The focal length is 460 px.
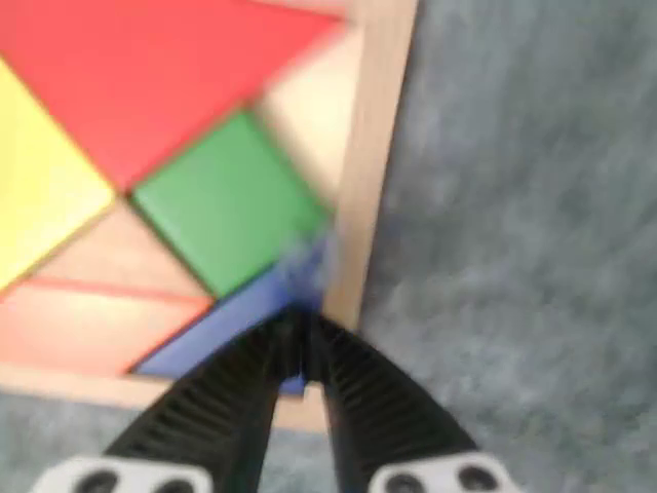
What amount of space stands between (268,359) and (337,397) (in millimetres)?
18

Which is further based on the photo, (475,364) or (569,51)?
(475,364)

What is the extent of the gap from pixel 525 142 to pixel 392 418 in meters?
0.072

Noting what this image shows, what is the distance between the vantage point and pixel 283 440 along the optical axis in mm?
143

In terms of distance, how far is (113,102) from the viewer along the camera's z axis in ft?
0.350

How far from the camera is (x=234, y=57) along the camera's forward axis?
10.3 centimetres

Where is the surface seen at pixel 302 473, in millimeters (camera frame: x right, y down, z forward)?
(-7, 73, 146)

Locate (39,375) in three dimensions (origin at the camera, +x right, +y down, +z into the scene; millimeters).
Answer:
(-79, 37, 130)

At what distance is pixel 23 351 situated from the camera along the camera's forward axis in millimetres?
129

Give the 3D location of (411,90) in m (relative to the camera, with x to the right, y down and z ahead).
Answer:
(0.021, -0.036, 0.111)

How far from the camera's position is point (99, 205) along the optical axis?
0.372 ft

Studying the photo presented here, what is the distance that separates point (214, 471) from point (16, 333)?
8.5 cm

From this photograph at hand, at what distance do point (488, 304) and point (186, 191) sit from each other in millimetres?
85

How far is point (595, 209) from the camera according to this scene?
0.388 feet

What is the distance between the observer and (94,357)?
12.9cm

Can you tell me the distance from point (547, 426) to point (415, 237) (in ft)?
0.232

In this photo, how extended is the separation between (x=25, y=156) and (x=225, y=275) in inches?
2.15

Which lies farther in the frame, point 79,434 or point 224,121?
point 79,434

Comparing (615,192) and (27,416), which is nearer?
(615,192)

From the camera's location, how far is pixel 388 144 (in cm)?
10.8

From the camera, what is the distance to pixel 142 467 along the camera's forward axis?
2.89 inches
